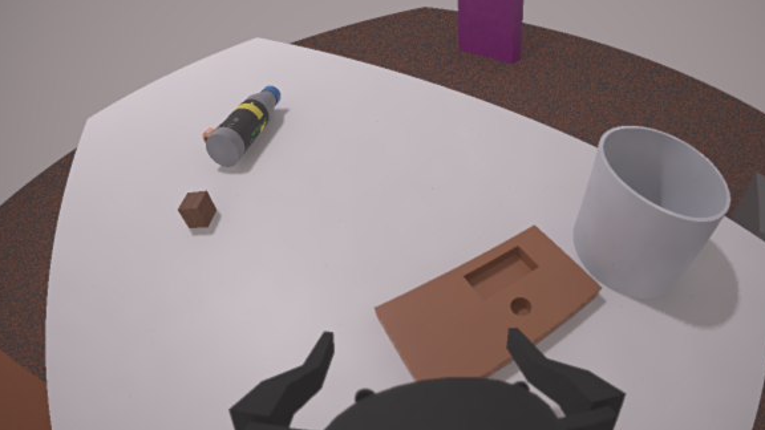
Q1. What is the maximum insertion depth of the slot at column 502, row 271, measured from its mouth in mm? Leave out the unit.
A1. 9

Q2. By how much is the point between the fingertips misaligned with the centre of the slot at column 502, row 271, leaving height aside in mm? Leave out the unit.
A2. 84

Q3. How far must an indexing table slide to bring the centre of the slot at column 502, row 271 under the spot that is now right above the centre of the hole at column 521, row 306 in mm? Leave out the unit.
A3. 28

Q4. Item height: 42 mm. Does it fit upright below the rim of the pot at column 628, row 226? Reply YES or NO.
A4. YES

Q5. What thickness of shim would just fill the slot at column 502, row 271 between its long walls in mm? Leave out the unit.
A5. 22

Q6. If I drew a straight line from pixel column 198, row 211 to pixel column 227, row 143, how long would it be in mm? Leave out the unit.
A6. 94

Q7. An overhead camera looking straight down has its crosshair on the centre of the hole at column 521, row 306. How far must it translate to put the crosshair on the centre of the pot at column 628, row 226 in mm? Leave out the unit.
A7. 115

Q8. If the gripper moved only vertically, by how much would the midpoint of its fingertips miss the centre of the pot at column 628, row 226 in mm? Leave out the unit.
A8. 185

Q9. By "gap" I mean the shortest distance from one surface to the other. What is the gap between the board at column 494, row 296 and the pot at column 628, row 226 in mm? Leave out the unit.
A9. 11

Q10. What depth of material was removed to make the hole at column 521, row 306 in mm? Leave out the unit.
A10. 9

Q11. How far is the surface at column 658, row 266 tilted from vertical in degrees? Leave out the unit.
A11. 1

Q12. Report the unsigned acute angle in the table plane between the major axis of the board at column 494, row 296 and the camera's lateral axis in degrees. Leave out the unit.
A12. 25

